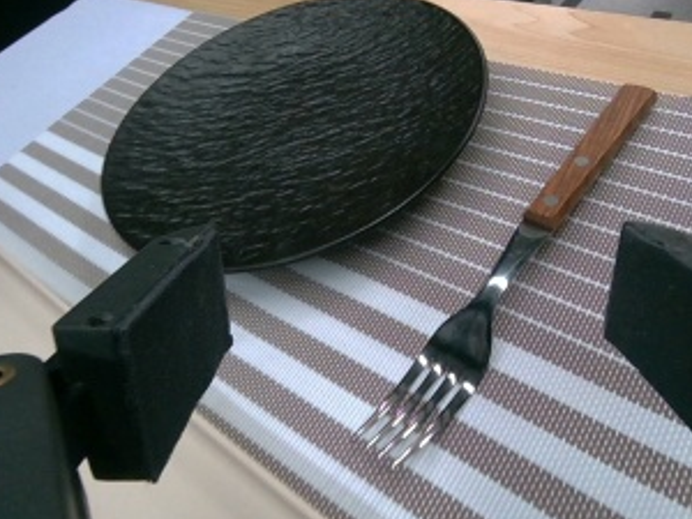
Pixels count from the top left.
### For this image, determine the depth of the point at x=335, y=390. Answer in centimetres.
19.0

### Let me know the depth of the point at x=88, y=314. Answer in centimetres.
7.2

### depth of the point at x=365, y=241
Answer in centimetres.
22.9

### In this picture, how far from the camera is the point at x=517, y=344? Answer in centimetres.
18.0

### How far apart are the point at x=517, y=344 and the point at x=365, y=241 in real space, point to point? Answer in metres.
0.083

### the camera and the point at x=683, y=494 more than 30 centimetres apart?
no

